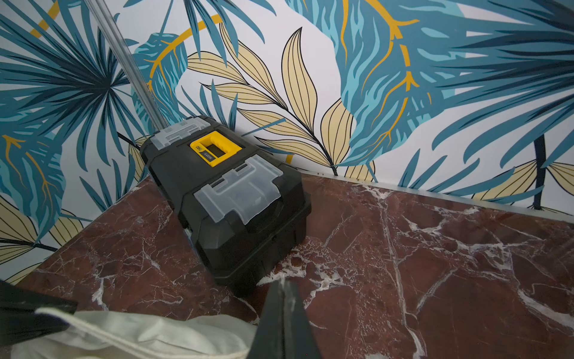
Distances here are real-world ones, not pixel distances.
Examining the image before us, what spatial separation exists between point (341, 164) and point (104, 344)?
0.548 m

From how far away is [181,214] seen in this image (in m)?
0.325

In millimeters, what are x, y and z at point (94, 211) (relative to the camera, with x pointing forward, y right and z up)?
(639, -597, -103)

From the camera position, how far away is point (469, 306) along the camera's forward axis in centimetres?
32.6

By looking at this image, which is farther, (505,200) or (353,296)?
(505,200)

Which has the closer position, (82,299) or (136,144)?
(82,299)

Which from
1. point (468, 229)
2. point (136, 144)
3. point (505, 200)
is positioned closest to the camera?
point (468, 229)

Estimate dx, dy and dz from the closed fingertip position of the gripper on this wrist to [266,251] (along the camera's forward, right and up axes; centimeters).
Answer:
(23.9, -2.7, -6.5)

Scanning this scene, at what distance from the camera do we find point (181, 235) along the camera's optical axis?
50.1cm

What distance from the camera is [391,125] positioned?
467 mm

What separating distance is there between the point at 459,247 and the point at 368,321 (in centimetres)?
23.4

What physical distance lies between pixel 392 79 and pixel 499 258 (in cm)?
37.3

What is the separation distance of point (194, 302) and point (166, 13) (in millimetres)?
642

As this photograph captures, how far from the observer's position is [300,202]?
36.0cm

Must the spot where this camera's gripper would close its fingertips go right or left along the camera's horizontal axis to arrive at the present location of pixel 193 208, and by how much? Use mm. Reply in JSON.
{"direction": "left", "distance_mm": 135}

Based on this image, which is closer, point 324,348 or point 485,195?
point 324,348

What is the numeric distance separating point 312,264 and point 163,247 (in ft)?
1.157

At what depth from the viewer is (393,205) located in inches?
19.04

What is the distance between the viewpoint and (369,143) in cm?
51.3

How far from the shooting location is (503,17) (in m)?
0.311

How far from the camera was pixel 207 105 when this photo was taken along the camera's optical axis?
2.114ft

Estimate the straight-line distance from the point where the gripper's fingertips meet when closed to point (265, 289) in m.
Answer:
0.327

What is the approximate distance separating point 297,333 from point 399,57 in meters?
0.473

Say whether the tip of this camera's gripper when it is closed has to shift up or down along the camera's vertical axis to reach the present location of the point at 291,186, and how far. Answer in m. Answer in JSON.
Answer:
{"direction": "up", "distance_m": 0.036}

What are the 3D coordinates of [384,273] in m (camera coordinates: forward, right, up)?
(0.378, 0.192, -0.169)

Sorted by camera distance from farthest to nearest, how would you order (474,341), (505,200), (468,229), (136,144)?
(136,144) → (505,200) → (468,229) → (474,341)

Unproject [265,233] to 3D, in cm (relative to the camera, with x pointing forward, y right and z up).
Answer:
(32.4, -2.7, -8.5)
